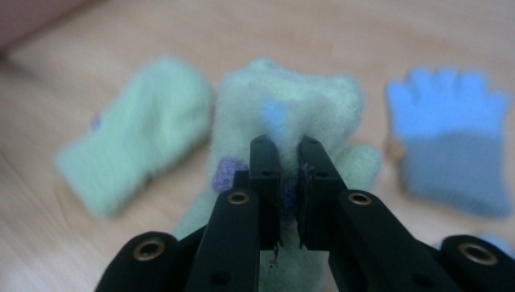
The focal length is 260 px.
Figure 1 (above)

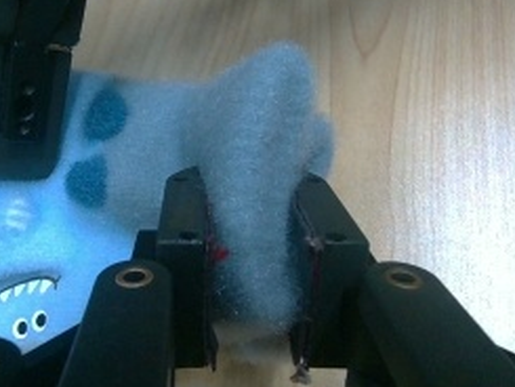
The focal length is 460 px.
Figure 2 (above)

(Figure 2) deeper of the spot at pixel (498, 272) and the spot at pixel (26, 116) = The spot at pixel (498, 272)
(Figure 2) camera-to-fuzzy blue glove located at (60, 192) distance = 10.0 cm
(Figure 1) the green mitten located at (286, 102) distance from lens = 10.0 cm
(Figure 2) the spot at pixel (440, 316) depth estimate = 6.5 cm
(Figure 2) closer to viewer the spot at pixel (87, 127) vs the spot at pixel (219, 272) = The spot at pixel (219, 272)
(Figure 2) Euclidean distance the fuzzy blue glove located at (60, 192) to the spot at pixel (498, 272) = 12.0 cm
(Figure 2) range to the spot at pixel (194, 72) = 18.0 cm
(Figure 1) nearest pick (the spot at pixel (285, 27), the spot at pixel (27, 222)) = The spot at pixel (27, 222)
